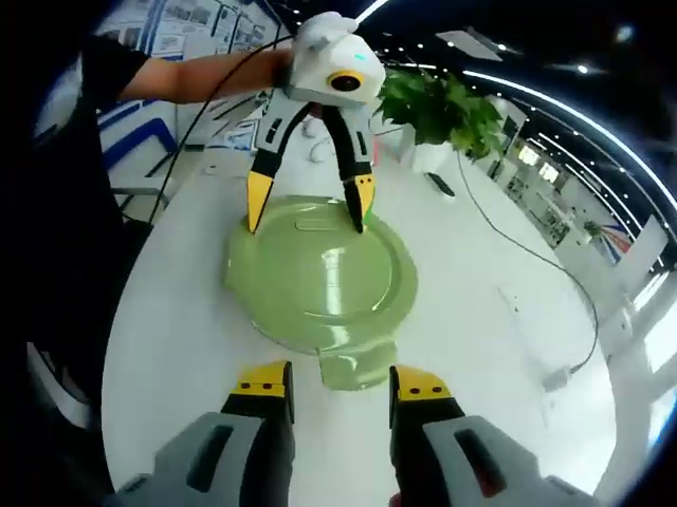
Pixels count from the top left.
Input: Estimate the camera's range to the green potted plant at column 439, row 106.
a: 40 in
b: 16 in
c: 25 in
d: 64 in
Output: b
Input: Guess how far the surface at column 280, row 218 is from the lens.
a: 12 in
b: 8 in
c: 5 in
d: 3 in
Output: b
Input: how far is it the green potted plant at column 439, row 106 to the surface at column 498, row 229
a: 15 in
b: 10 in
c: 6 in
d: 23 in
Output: a
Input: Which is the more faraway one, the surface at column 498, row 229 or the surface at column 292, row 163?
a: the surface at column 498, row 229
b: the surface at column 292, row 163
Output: a
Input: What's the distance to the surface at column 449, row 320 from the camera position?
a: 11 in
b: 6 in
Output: a
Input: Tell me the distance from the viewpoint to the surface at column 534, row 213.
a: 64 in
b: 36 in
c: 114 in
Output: c
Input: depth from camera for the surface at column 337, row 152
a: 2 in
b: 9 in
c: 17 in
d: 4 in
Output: b
